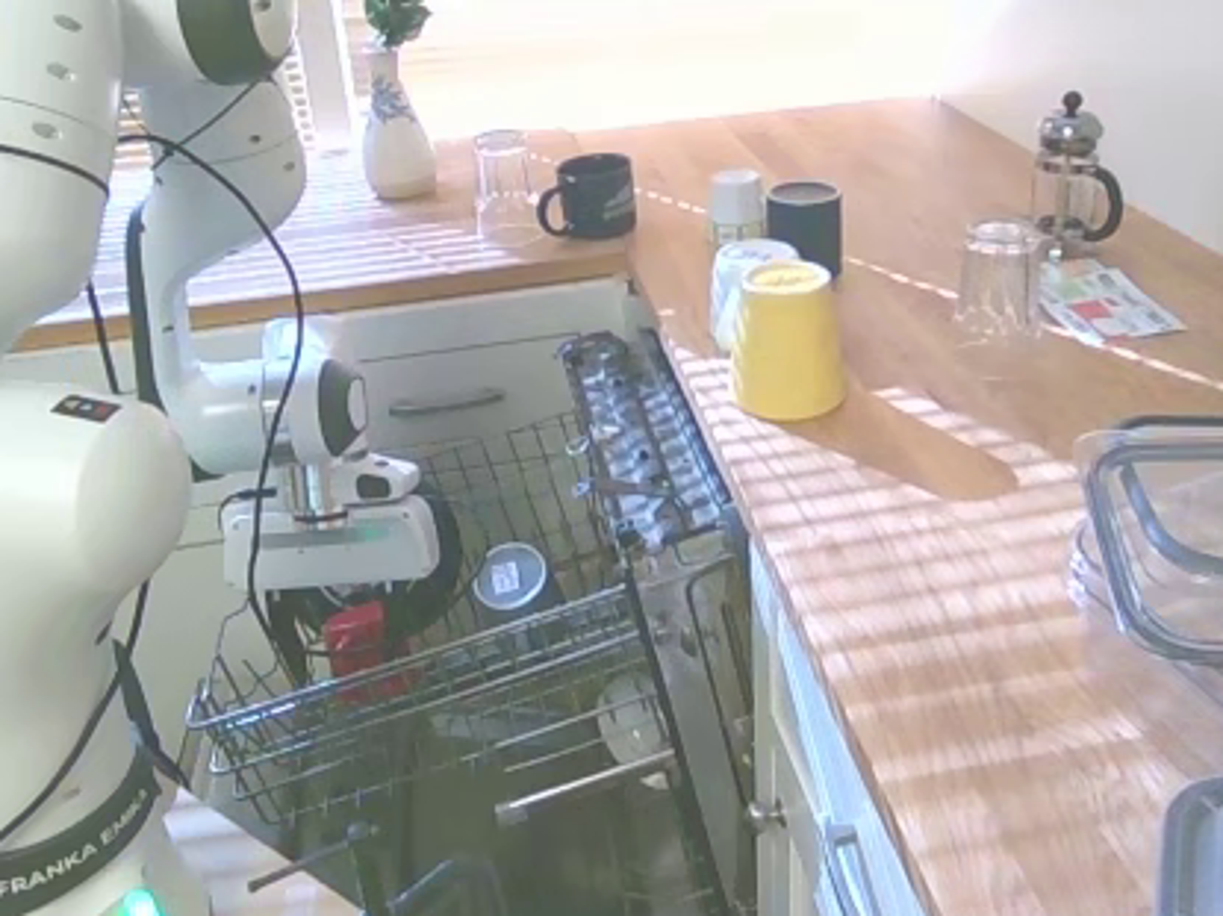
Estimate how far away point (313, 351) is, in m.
1.008
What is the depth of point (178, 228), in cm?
86.4
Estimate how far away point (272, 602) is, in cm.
109.9
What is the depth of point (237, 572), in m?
1.093
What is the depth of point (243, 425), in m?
0.957
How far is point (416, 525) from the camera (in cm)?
107.3
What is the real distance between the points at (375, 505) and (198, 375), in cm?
20.2
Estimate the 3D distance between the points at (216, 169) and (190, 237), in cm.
6.6
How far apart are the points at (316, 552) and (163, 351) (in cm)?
26.4
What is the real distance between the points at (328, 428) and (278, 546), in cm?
18.8
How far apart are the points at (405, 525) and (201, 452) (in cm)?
20.1
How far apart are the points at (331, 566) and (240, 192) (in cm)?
40.6
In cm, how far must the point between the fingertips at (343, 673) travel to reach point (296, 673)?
4.3
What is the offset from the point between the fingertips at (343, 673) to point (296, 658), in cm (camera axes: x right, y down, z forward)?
-4.2, -1.7, -0.8
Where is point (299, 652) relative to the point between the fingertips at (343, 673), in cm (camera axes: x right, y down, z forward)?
-4.2, -2.0, -0.2
